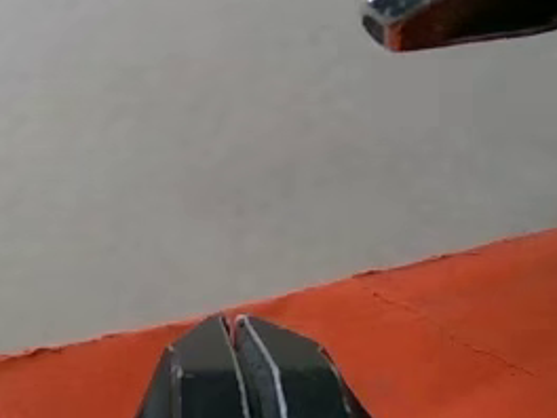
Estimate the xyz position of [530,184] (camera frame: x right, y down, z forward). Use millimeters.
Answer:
(37, -3, 131)

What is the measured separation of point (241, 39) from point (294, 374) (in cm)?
8.2

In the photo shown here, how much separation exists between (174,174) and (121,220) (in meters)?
0.012

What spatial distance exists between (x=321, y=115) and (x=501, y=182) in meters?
0.029

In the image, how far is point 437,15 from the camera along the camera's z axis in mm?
84

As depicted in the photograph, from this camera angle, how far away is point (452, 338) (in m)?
0.111

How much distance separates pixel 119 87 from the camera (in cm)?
13.3

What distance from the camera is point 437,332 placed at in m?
0.111

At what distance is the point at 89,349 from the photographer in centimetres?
10.3

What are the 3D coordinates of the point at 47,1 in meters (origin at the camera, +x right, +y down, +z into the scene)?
(-0.040, -0.036, 0.143)

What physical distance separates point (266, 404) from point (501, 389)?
0.047 m

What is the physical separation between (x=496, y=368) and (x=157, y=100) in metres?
0.065

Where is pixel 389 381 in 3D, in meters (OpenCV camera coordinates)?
(0.014, 0.022, 0.106)

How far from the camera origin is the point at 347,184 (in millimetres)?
128

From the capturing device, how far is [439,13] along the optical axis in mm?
84

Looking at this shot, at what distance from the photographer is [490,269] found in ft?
0.393

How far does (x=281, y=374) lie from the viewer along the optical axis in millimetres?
74
